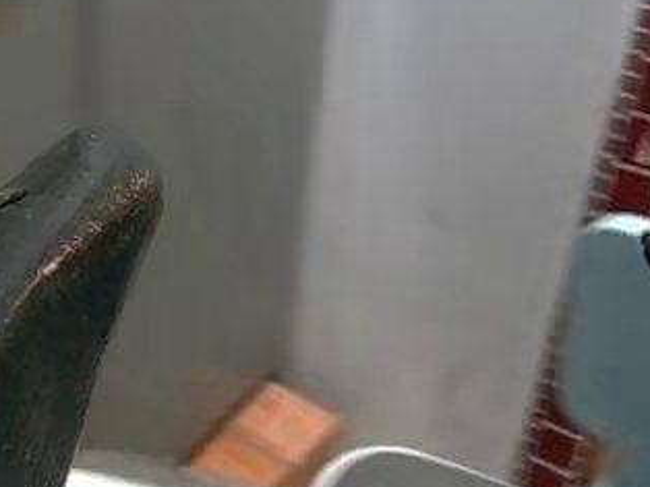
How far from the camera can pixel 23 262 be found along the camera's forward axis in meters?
0.070

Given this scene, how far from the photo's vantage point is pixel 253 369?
0.924 metres

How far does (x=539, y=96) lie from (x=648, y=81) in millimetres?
105

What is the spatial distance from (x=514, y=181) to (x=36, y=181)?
2.617ft

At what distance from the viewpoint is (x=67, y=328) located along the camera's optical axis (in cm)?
7.2

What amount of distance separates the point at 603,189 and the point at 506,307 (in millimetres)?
166

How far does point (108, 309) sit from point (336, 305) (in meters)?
0.915

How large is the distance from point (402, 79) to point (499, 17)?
0.120 m

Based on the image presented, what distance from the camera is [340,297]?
988 mm

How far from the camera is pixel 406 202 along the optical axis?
35.71 inches

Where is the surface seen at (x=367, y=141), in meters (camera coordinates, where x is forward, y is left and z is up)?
(0.908, -0.046, 0.111)

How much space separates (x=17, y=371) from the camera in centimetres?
6.5

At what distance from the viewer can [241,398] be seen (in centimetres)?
92.0

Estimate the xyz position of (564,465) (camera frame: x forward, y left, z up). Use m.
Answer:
(0.906, -0.255, -0.235)

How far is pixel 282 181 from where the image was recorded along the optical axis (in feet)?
2.763

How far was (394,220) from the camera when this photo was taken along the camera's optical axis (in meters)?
0.920

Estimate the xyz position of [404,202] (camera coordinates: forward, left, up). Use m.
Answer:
(0.907, -0.086, 0.045)
